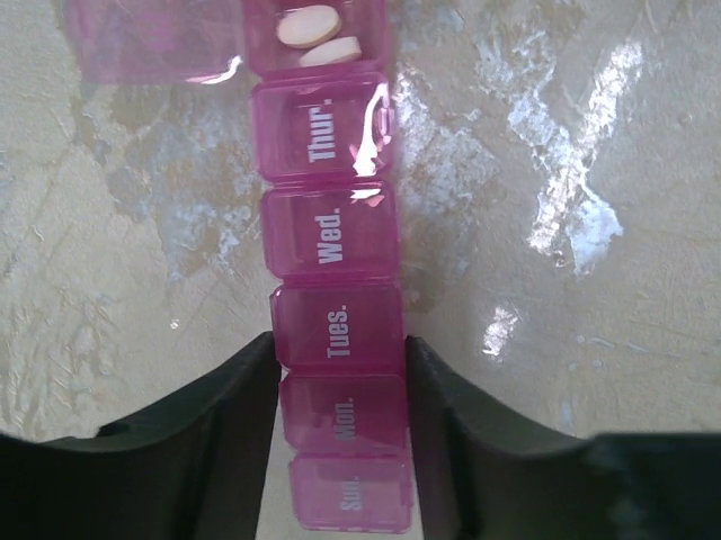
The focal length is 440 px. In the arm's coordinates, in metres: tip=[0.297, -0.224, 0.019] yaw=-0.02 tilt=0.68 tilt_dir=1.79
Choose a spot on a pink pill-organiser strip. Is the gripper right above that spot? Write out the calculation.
Pink pill-organiser strip: at (323, 117)
Spot straight below the gripper: (343, 345)
Offset right in the image: about 0.000 m
Offset up in the image: about 0.070 m
Image right, in the arm's axes = (cos(yaw), sin(yaw)) = (cos(-0.02), sin(-0.02)) = (1.000, -0.020)
Image up, in the arm's axes = (-sin(yaw), cos(yaw)) = (0.020, 1.000)
Move = offset right * image right + offset up * image up = 0.000 * (1.000, -0.020) + 0.070 * (0.020, 1.000) = (0.001, 0.070) m
New position = tip + move = (0.297, -0.224) + (0.001, 0.070) = (0.298, -0.154) m
Length of the move = sqrt(0.001^2 + 0.070^2) = 0.070 m
Lined up (within 0.02 m)? 0.070 >= 0.02, so no
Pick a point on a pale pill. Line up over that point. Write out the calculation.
Pale pill: at (344, 50)
Spot straight below the gripper: (343, 345)
Offset right in the image: about 0.003 m
Offset up in the image: about 0.090 m
Image right, in the arm's axes = (cos(yaw), sin(yaw)) = (cos(-0.02), sin(-0.02)) = (1.000, -0.020)
Image up, in the arm's axes = (-sin(yaw), cos(yaw)) = (0.020, 1.000)
Move = offset right * image right + offset up * image up = 0.003 * (1.000, -0.020) + 0.090 * (0.020, 1.000) = (0.005, 0.090) m
New position = tip + move = (0.297, -0.224) + (0.005, 0.090) = (0.302, -0.134) m
Length of the move = sqrt(0.005^2 + 0.090^2) = 0.090 m
Lined up before the move (within 0.02 m)? 0.090 >= 0.02, so no
